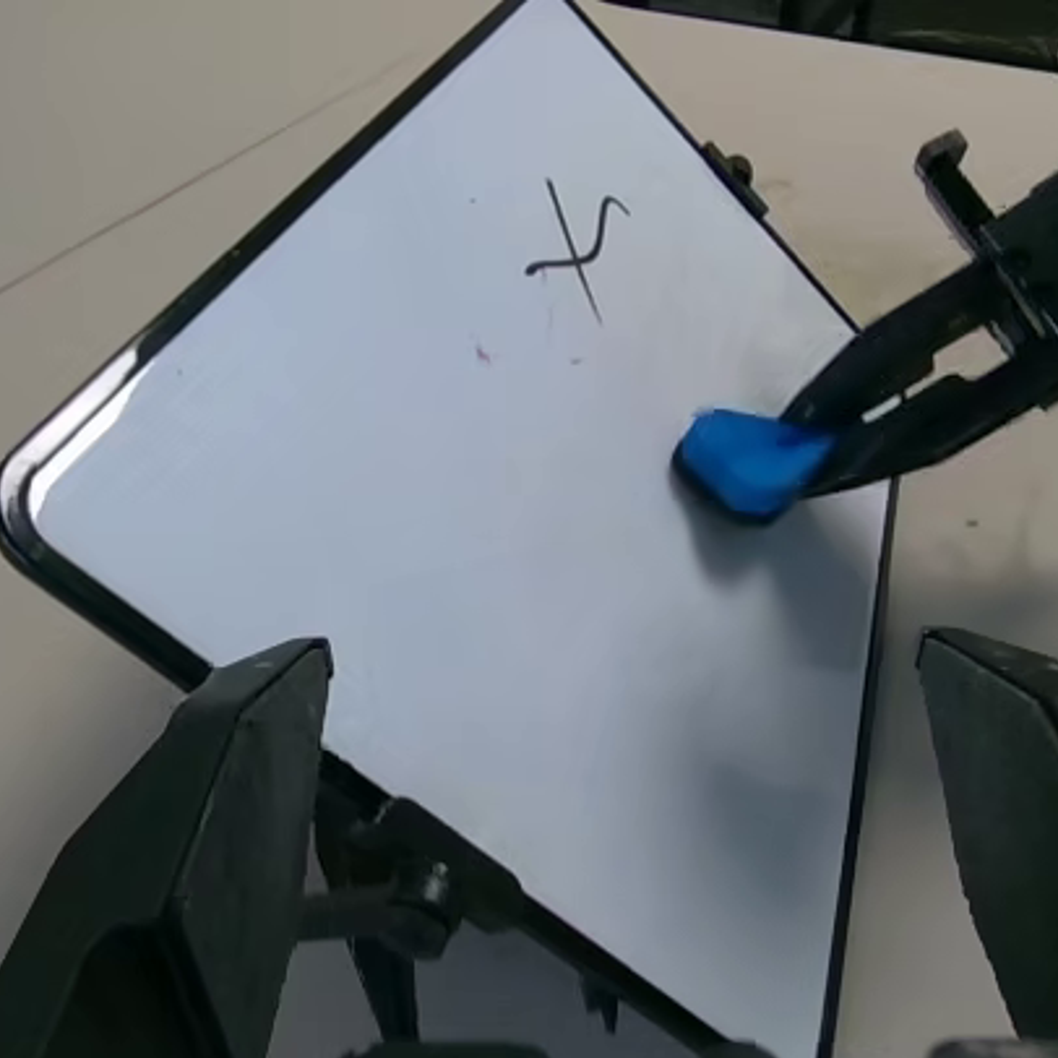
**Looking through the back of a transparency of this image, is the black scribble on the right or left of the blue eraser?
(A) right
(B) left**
(A)

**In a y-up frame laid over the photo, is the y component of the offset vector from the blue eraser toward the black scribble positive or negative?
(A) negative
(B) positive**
(B)

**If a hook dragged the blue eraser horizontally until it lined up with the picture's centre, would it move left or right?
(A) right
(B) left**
(B)

